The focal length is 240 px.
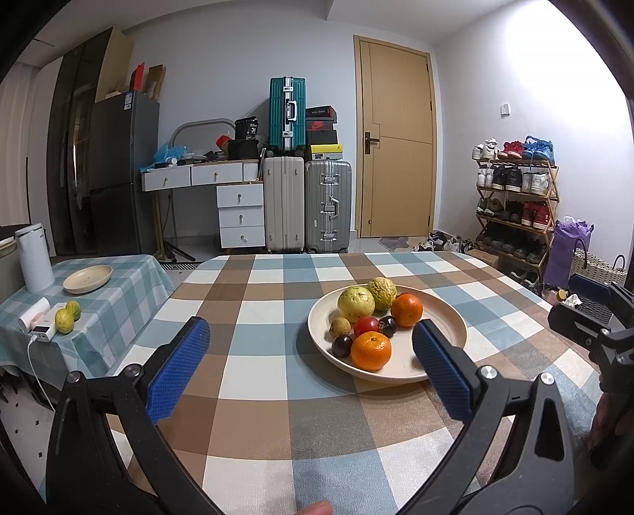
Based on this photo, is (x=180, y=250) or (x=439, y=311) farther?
(x=180, y=250)

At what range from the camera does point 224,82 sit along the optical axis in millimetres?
2474

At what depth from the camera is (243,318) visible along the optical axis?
0.417 metres

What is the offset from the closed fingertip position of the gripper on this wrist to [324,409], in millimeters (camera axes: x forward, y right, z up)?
(107, 16, -152)

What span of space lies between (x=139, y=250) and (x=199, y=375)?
262.0cm

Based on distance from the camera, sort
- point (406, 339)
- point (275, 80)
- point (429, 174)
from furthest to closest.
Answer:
point (429, 174), point (275, 80), point (406, 339)

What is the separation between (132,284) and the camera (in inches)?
27.67

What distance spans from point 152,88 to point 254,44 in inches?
58.66

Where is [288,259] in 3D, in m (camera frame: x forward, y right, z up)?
(0.707, -0.067, -0.034)

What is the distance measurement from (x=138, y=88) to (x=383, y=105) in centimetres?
337.3

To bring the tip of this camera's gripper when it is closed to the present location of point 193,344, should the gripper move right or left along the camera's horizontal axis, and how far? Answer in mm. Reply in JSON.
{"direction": "left", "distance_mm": 54}

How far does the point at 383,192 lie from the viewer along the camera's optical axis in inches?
128.26

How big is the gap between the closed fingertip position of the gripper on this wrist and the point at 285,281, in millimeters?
448

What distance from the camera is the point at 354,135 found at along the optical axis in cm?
295.6

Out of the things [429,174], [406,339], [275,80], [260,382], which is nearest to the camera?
[260,382]

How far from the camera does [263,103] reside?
2653 millimetres

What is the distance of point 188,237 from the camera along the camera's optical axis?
2.856m

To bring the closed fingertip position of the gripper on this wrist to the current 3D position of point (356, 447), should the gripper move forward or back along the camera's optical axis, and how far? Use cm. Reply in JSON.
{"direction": "forward", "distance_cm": 5.3}

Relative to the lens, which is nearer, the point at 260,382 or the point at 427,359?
the point at 427,359

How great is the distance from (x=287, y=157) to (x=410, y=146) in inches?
81.37

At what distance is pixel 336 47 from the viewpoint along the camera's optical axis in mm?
2515

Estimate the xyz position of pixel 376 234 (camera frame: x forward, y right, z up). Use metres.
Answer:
(3.422, 0.941, 0.198)

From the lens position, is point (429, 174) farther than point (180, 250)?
Yes

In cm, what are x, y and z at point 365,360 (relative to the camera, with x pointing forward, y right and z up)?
(27.6, 6.7, -14.0)

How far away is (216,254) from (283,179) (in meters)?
1.082

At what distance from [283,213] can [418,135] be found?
7.937ft

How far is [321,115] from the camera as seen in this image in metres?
2.227
